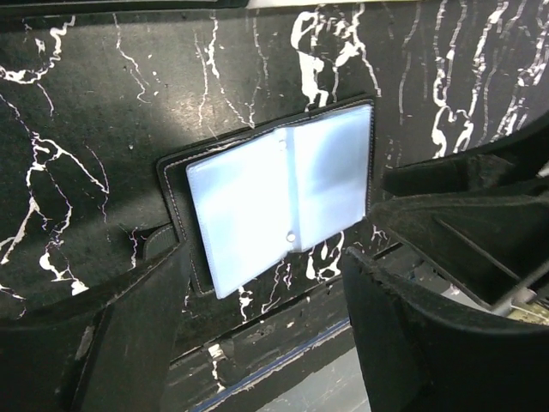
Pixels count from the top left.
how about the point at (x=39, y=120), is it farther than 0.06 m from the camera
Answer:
yes
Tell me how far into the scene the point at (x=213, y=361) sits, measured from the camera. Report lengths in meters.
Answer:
0.276 m
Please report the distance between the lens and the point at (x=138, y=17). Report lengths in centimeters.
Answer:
14.7 cm
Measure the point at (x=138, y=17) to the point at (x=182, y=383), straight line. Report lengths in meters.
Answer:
0.254 m
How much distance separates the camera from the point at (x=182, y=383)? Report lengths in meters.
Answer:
0.267 m
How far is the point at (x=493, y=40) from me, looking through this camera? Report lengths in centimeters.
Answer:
28.9 cm
